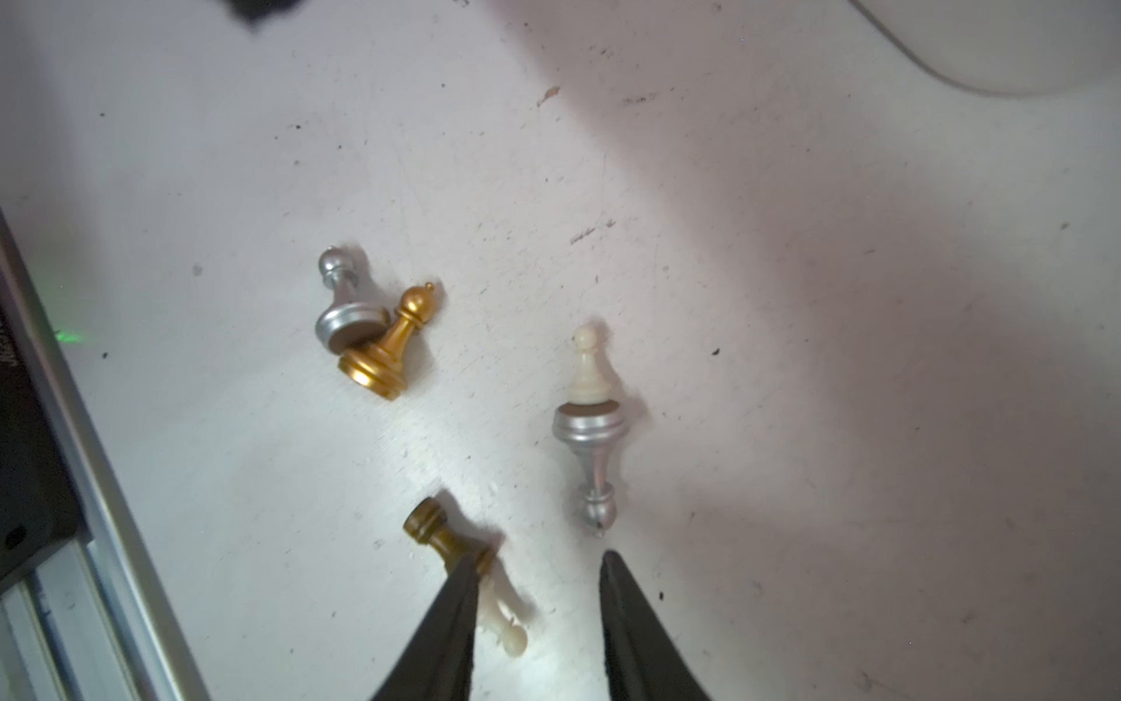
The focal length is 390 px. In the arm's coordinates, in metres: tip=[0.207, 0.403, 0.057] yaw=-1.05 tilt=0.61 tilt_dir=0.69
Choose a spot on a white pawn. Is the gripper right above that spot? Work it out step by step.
White pawn: pixel (588, 371)
Where the gripper would land: (559, 520)
Error right in the picture ~ 0.011 m
Error up in the picture ~ 0.049 m
Picture right, in the arm's axes = (cos(yaw), sin(yaw)) = (cos(-1.05), sin(-1.05)) = (0.498, -0.867)
Picture up, in the arm's axes = (-sin(yaw), cos(yaw)) = (0.867, 0.498)
Move = error right * picture right + error up * picture up = 0.011 * (0.498, -0.867) + 0.049 * (0.867, 0.498) = (0.048, 0.015) m
Target = tip + move = (0.207, 0.403) + (0.048, 0.015) = (0.255, 0.418) m
Length of the move = sqrt(0.048**2 + 0.015**2) = 0.050 m
Lined up (within 0.02 m)? 0.050 >= 0.02, so no
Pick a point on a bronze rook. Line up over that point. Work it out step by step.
Bronze rook: pixel (441, 530)
Where the gripper would land: (559, 520)
Error right in the picture ~ -0.040 m
Error up in the picture ~ -0.002 m
Picture right, in the arm's axes = (cos(yaw), sin(yaw)) = (cos(-1.05), sin(-1.05)) = (0.498, -0.867)
Picture up, in the arm's axes = (-sin(yaw), cos(yaw)) = (0.867, 0.498)
Move = error right * picture right + error up * picture up = -0.040 * (0.498, -0.867) + (-0.002) * (0.867, 0.498) = (-0.022, 0.034) m
Target = tip + move = (0.207, 0.403) + (-0.022, 0.034) = (0.185, 0.437) m
Length of the move = sqrt((-0.022)**2 + 0.034**2) = 0.040 m
Already lined up (within 0.02 m)? 0.040 >= 0.02, so no
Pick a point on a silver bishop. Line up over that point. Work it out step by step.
Silver bishop: pixel (592, 448)
Where the gripper would land: (559, 520)
Error right in the picture ~ 0.012 m
Error up in the picture ~ 0.025 m
Picture right, in the arm's axes = (cos(yaw), sin(yaw)) = (cos(-1.05), sin(-1.05)) = (0.498, -0.867)
Picture up, in the arm's axes = (-sin(yaw), cos(yaw)) = (0.867, 0.498)
Move = error right * picture right + error up * picture up = 0.012 * (0.498, -0.867) + 0.025 * (0.867, 0.498) = (0.028, 0.002) m
Target = tip + move = (0.207, 0.403) + (0.028, 0.002) = (0.235, 0.405) m
Length of the move = sqrt(0.028**2 + 0.002**2) = 0.028 m
Already lined up (within 0.02 m)? 0.028 >= 0.02, so no
